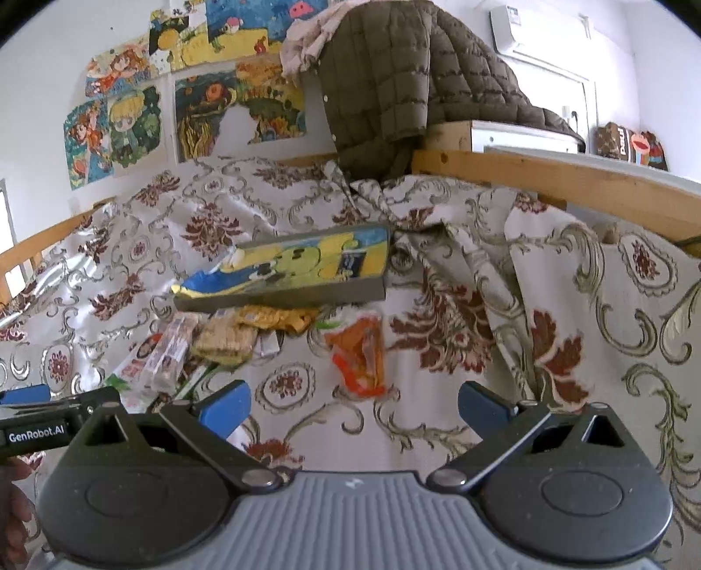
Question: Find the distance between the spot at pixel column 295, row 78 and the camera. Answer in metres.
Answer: 0.980

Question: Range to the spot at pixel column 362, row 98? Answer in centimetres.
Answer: 81.1

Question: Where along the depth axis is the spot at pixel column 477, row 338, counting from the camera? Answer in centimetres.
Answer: 31.6

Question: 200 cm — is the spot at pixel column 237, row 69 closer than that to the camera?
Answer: Yep.

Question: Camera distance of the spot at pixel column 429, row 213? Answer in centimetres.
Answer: 47.4

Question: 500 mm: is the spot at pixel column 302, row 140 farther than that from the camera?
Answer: Yep.

